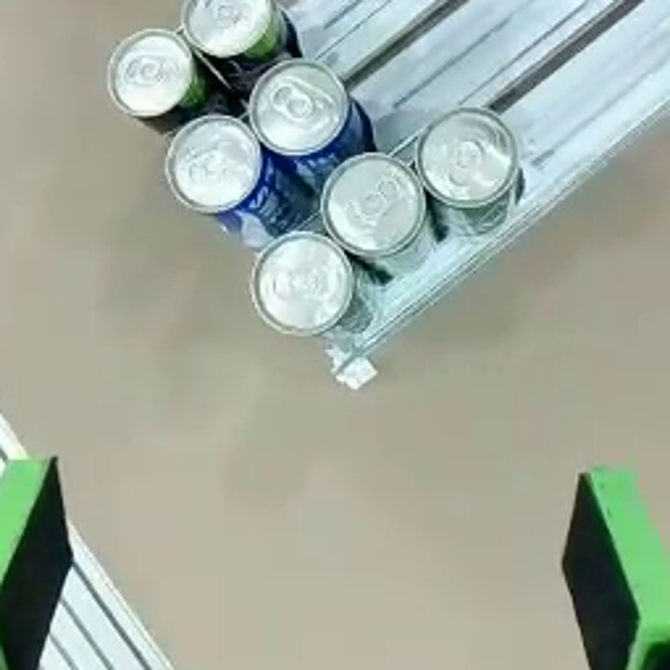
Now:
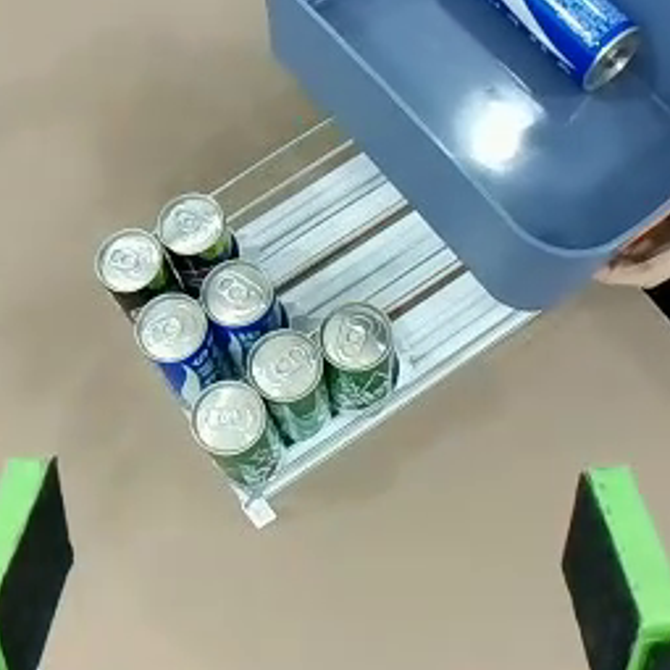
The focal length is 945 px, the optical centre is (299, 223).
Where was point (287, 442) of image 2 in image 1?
[385, 280]
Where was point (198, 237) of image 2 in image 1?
[238, 31]
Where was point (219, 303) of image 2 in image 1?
[275, 122]
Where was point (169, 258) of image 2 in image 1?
[205, 61]
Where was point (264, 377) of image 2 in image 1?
[346, 221]
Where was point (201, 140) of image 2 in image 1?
out of view
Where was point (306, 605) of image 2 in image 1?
[421, 482]
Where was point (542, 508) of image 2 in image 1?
out of view
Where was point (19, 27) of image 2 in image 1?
out of view
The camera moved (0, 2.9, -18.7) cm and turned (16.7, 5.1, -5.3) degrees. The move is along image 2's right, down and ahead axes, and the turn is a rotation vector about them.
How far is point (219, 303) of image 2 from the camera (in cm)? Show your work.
Match in image 1: (275, 122)
Lens distortion: small
With the camera's turn undone = (275, 122) rotated by (-16.7, -5.1, 5.3) degrees = (186, 394)
Shift in y = 394 - 303 = 91 px
Pixels from centre = 394 - 223 = 171 px
Depth = (focal length * move down - pixels from centre * move ahead) / shift = (945 * 2.9 - 171 * (-18.7)) / 91 = (2740.5 - (-3197.7)) / 91 = 5938.2 / 91 = 65.3 cm
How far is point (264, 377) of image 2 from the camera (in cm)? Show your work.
Match in image 1: (346, 221)
Lens distortion: small
With the camera's turn undone = (346, 221) rotated by (-16.7, -5.1, 5.3) degrees = (248, 505)
Shift in y = 505 - 377 = 128 px
Pixels from centre = 505 - 223 = 282 px
Depth = (focal length * move down - pixels from centre * move ahead) / shift = (945 * 2.9 - 282 * (-18.7)) / 128 = (2740.5 - (-5273.4)) / 128 = 8013.9 / 128 = 62.6 cm
